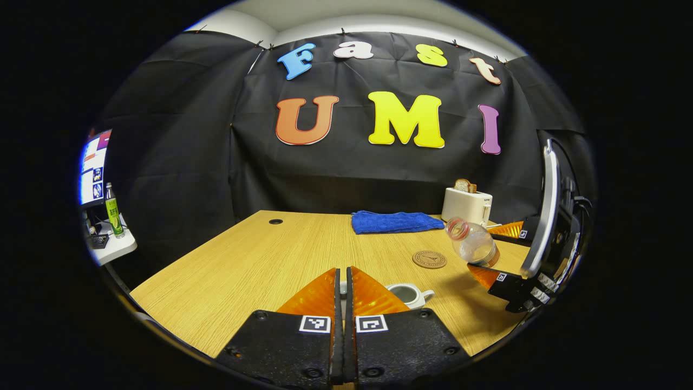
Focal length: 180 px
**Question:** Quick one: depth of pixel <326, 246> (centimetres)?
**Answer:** I'd estimate 43.9 centimetres.

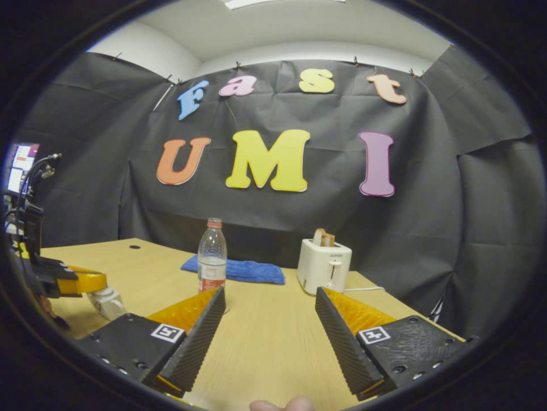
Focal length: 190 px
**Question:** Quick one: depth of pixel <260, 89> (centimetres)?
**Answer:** I'd estimate 78.5 centimetres.

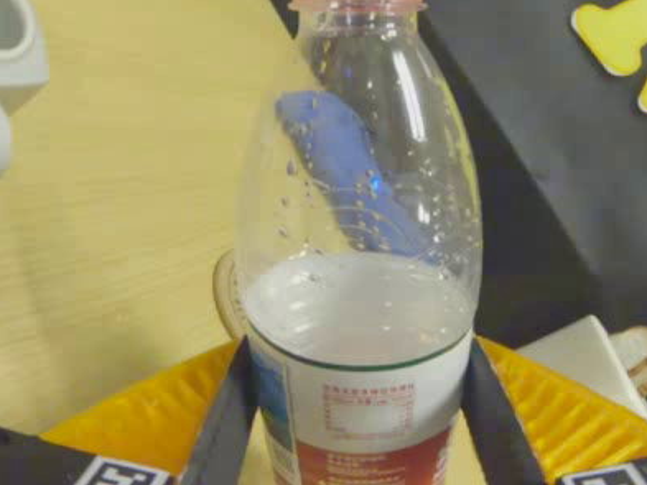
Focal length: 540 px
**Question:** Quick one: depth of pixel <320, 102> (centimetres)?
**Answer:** I'd estimate 10.2 centimetres.

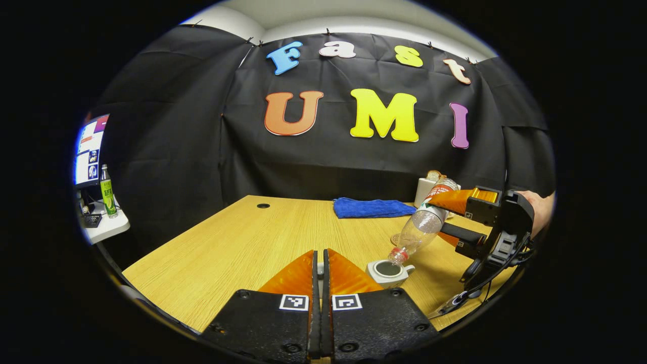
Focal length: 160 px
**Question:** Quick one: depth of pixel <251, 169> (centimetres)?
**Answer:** I'd estimate 77.1 centimetres.

